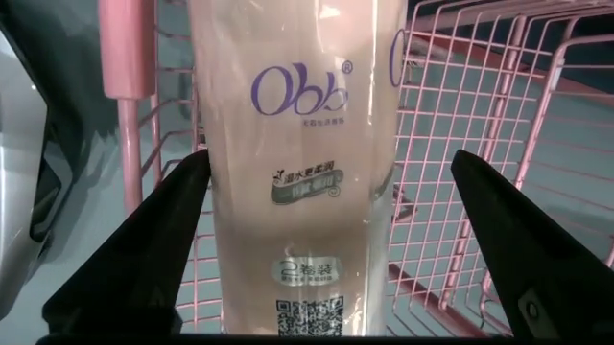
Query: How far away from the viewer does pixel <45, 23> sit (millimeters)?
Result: 628 millimeters
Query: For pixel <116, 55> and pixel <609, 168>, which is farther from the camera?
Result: pixel <609, 168>
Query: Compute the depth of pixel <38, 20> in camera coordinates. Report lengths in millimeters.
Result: 624 millimeters
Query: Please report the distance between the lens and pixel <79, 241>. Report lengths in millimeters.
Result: 798 millimeters
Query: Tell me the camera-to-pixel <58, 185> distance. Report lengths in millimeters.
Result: 576 millimeters
